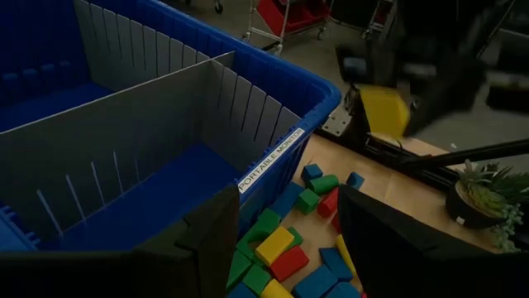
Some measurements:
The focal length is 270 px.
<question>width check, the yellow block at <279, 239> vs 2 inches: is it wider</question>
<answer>no</answer>
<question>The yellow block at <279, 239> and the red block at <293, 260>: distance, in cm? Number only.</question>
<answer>3.5</answer>
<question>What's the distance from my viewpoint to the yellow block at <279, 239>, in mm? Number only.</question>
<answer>406</answer>
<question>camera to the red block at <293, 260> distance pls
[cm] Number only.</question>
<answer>39.9</answer>
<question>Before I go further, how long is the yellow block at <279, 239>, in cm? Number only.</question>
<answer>6.1</answer>
